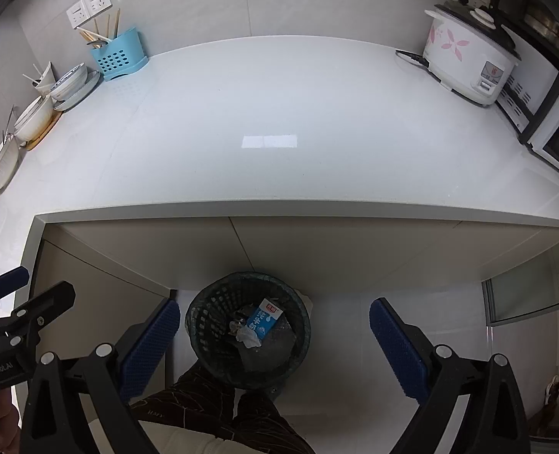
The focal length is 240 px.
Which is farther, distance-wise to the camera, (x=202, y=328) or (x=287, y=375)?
(x=202, y=328)

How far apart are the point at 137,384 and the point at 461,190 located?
38.2cm

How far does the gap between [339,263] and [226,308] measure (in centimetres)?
34.4

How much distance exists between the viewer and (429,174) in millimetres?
268

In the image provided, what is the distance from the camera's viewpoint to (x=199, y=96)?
357 mm

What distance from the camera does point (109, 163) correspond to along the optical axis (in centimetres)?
30.1

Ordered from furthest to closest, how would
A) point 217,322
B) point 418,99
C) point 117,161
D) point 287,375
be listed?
1. point 217,322
2. point 287,375
3. point 418,99
4. point 117,161

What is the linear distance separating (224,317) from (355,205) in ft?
1.70

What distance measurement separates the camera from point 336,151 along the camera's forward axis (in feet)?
0.93

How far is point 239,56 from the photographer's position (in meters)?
0.43

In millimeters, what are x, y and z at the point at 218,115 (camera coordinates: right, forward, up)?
(-92, 325, 172)

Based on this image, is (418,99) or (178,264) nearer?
(418,99)

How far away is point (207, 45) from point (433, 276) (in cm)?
96.9

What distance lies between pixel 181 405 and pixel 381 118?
55.3 centimetres

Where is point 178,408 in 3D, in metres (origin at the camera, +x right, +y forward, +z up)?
(-0.150, 0.251, -0.269)

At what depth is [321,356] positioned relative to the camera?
893 millimetres

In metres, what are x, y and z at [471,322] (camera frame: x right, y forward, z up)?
(1.049, 0.893, -0.506)

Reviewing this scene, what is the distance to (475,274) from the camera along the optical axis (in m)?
0.68

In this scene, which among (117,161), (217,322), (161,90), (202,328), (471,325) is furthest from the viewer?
(471,325)

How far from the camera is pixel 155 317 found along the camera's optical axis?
3.35 inches

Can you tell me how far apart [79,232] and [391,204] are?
600 mm

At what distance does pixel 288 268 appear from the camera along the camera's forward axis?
55.4 cm

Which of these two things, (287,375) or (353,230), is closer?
(353,230)
